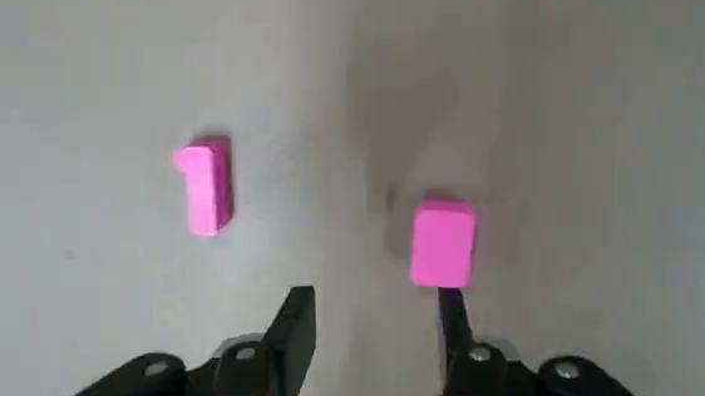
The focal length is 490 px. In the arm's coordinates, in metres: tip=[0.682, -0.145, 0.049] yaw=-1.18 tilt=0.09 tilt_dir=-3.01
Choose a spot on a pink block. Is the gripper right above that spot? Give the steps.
Pink block: at (444, 243)
Spot straight below the gripper: (388, 248)
Offset right in the image ≈ 0.022 m
Offset up in the image ≈ 0.007 m
Image right, in the arm's axes = (cos(yaw), sin(yaw)) = (cos(-1.18), sin(-1.18)) = (0.381, -0.925)
Image up, in the arm's axes = (-sin(yaw), cos(yaw)) = (0.925, 0.381)
Move = offset right × image right + offset up × image up = 0.022 × (0.381, -0.925) + 0.007 × (0.925, 0.381) = (0.015, -0.018) m
Target = tip + move = (0.682, -0.145) + (0.015, -0.018) = (0.697, -0.163) m
Distance to move = √(0.015² + (-0.018)²) = 0.023 m
Lined up (within 0.02 m)? 0.023 ≥ 0.02, so no
